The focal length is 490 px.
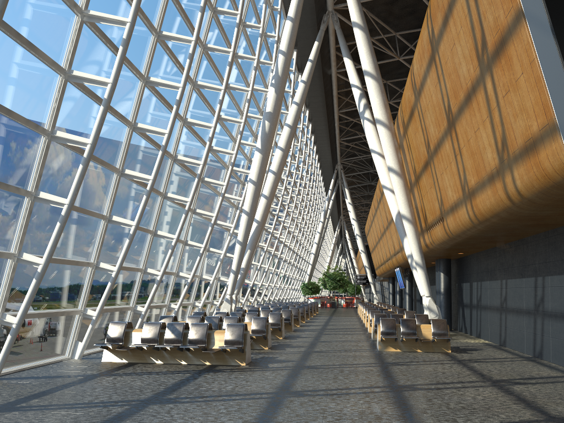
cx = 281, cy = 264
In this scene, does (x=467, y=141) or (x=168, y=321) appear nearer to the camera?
(x=467, y=141)

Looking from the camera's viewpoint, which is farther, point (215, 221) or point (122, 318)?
point (215, 221)

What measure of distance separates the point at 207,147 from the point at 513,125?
8505 mm

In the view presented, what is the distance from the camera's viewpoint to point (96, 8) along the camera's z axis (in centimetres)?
906

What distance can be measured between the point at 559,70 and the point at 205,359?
8143 millimetres

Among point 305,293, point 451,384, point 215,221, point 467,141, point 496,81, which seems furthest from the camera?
point 305,293

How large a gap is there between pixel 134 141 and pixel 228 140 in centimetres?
731

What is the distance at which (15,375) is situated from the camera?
29.3 ft

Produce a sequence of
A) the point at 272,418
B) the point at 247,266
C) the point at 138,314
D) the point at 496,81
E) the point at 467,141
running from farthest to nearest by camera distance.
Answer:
the point at 247,266 > the point at 138,314 > the point at 467,141 > the point at 496,81 > the point at 272,418

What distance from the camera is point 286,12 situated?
21744 millimetres

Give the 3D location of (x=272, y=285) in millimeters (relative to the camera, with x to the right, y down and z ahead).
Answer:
(-698, 1546, 35147)

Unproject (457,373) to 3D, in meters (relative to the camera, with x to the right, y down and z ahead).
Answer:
(3.43, 2.14, 9.49)

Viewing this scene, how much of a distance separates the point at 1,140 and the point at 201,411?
17.3 ft

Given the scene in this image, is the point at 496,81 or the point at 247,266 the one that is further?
the point at 247,266

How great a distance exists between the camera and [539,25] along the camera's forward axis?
6.44 meters

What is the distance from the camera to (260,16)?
18683 millimetres

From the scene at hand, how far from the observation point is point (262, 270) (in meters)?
32.6

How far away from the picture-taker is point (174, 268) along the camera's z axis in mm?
16478

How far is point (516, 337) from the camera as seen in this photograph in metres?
13.3

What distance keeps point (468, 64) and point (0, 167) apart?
8.23 metres

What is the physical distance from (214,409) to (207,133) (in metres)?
11.8

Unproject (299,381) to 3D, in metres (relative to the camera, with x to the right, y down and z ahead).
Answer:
(0.32, 2.06, 8.55)

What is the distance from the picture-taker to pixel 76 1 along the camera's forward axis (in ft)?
27.8
